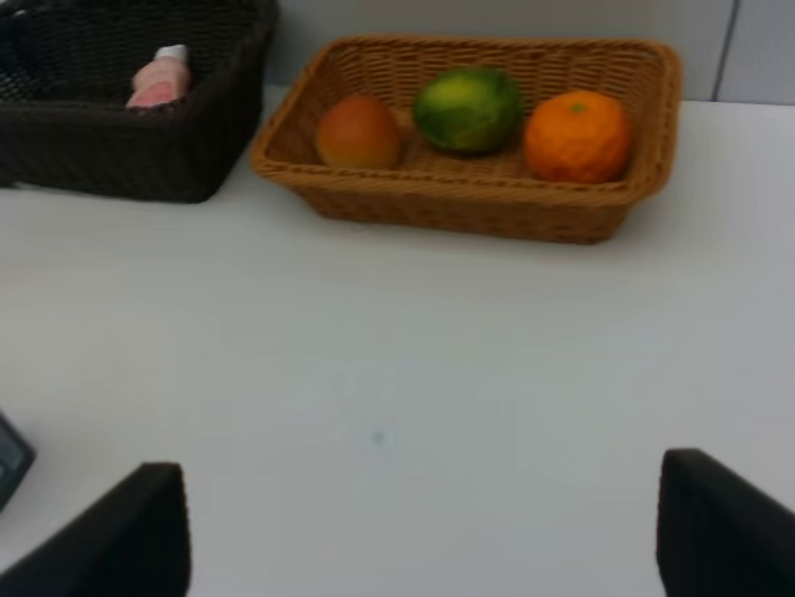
With respect to the fingers, the tan basket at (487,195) is located on the right.
The estimated depth of the tan basket from the camera is 491 mm.
